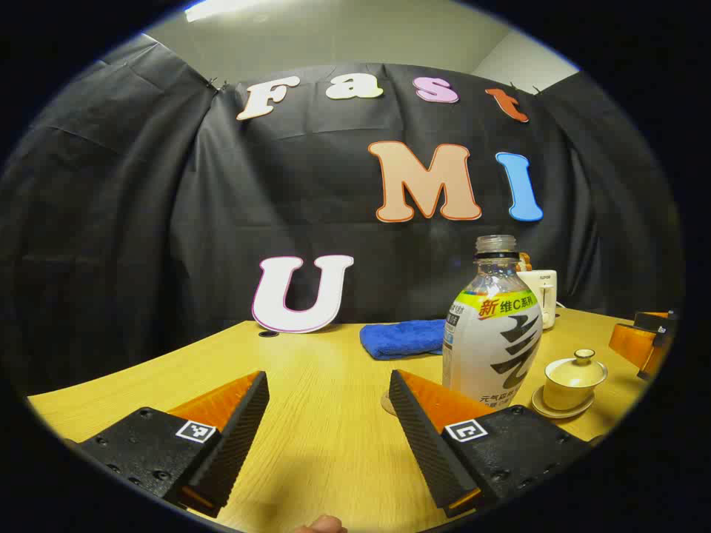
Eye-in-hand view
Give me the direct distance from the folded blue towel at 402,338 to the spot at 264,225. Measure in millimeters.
585mm

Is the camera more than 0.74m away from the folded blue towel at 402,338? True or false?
false

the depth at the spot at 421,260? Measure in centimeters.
73.1cm

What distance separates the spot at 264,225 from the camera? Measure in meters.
0.739m

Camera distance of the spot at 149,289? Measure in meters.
0.586m

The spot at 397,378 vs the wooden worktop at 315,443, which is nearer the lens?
the spot at 397,378

